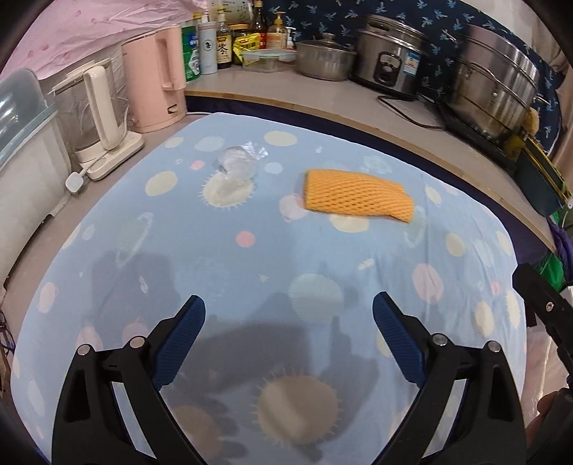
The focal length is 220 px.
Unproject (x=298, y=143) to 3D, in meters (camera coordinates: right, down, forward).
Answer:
(0.017, -0.139, 0.325)

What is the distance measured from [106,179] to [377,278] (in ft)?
1.486

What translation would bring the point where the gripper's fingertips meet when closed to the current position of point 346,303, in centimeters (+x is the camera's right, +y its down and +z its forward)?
(5.2, 2.8, 5.0)

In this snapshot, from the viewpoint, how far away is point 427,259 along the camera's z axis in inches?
8.45

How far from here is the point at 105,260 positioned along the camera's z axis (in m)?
0.176

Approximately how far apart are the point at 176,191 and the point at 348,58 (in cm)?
61.0

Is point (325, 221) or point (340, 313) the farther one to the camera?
point (325, 221)

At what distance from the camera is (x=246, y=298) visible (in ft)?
0.576

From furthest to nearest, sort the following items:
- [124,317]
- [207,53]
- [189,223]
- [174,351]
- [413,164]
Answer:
[207,53]
[413,164]
[189,223]
[124,317]
[174,351]

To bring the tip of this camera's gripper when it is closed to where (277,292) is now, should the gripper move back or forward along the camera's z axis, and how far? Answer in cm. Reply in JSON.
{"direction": "forward", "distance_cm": 5.1}

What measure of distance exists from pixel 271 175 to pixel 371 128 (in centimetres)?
22.1

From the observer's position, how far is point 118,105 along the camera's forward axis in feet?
1.102

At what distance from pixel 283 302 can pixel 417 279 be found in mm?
141

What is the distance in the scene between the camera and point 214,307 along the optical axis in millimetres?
167

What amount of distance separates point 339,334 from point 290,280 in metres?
0.064

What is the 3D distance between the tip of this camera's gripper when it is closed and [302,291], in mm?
57

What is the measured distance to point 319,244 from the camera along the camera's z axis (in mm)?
215

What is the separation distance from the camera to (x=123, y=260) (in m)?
0.180

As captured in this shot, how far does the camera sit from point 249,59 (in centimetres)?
50.9

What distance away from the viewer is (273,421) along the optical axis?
116 mm

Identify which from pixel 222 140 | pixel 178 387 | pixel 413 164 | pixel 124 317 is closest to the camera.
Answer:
pixel 178 387

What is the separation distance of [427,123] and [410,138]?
0.596 ft

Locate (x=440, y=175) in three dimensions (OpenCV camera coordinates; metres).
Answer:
(0.289, -0.108, 0.333)

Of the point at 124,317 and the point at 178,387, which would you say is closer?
the point at 178,387

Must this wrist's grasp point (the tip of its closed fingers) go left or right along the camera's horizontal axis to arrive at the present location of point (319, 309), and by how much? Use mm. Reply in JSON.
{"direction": "right", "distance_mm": 27}

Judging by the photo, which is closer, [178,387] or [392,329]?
[392,329]

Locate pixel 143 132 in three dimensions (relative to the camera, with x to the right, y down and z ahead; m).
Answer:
(-0.339, -0.236, 0.398)
